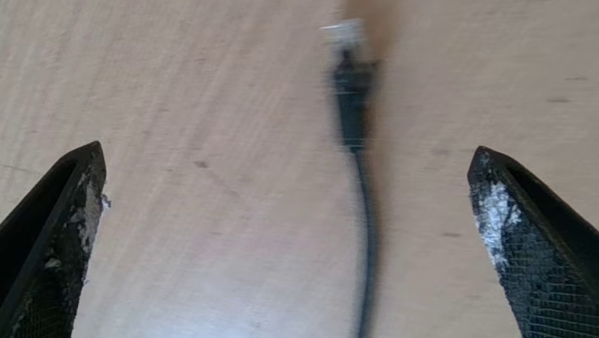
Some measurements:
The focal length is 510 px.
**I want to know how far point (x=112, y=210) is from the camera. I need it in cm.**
24.2

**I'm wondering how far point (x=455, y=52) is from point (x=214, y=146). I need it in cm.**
10.4

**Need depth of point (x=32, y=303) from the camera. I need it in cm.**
7.5

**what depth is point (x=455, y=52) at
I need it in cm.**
19.6

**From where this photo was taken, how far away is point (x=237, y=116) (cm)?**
21.7

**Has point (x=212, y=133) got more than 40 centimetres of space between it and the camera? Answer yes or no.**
No.

